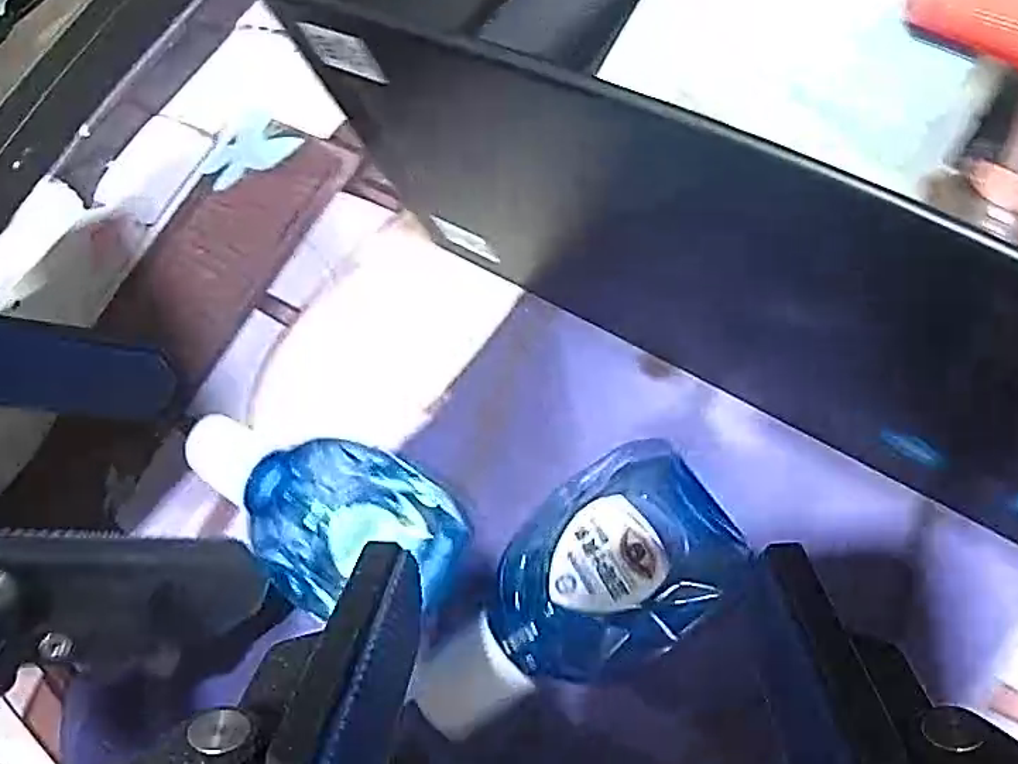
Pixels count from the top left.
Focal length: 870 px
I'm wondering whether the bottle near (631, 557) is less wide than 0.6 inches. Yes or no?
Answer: No.
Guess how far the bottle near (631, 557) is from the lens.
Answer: Approx. 4.9 inches.
